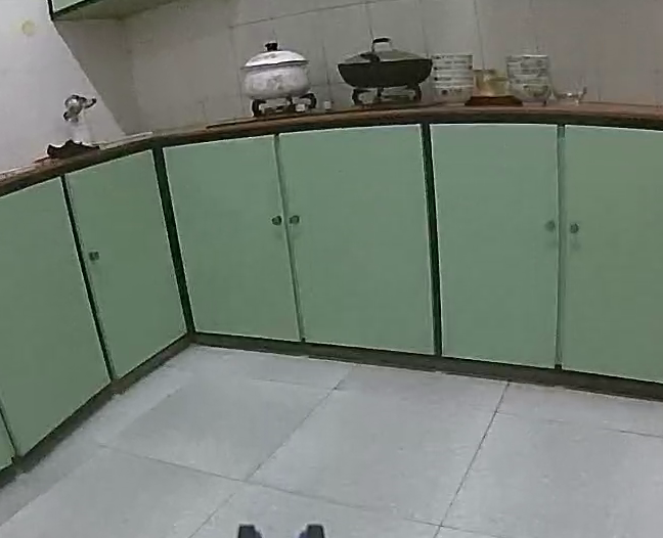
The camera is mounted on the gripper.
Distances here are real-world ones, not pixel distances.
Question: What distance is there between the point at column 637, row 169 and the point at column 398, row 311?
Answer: approx 84.2 centimetres

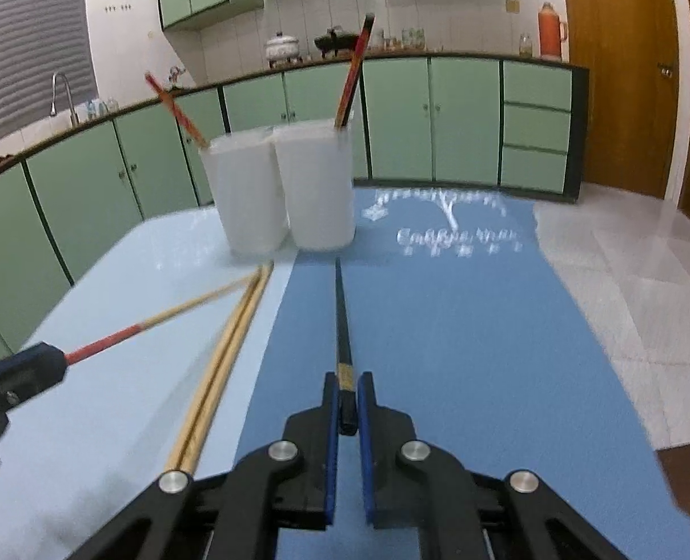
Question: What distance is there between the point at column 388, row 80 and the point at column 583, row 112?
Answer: approx 105.2 centimetres

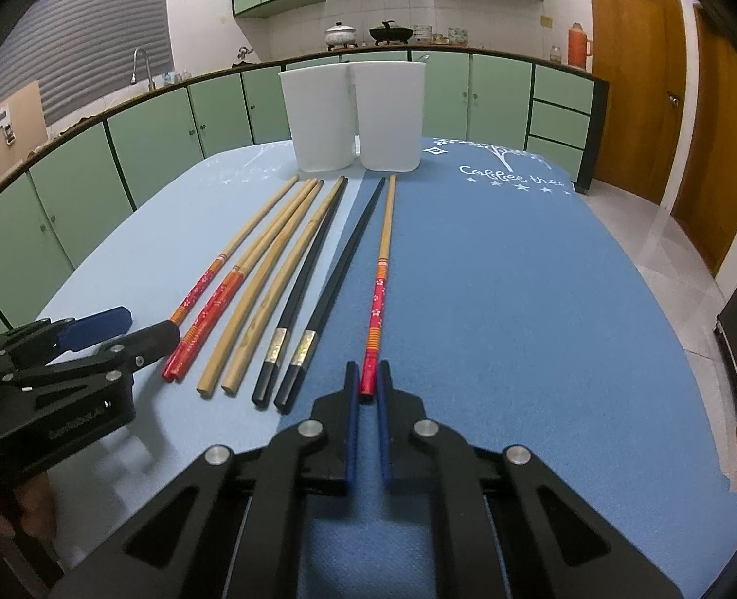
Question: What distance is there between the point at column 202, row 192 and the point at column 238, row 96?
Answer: approx 169.3 centimetres

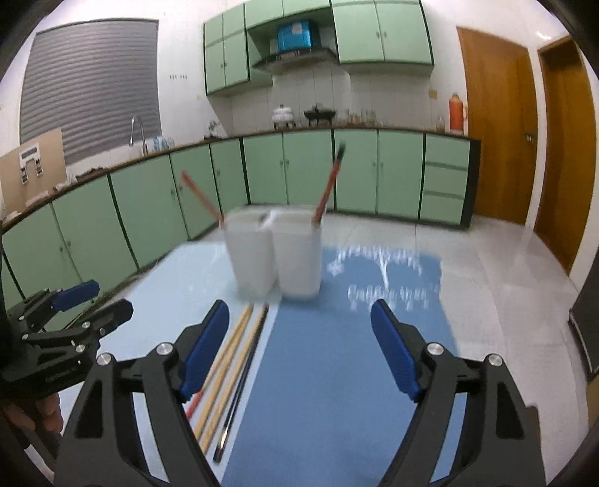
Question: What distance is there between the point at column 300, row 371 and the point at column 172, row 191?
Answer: approx 164.7 centimetres

